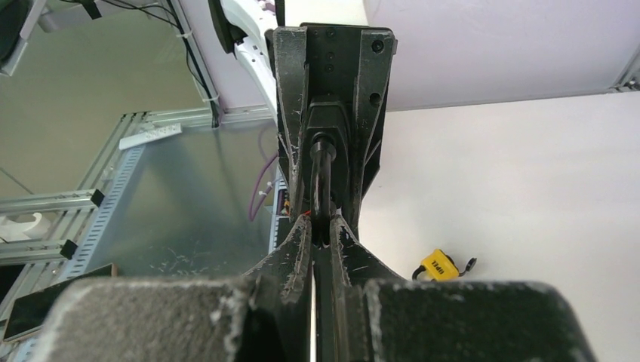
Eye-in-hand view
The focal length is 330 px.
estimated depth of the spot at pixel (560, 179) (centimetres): 59
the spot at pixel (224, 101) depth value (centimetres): 82
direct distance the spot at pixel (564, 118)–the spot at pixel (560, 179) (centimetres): 19
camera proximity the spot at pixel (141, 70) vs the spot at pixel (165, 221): spot at pixel (165, 221)
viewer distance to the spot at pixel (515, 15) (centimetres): 68
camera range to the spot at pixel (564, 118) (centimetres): 70
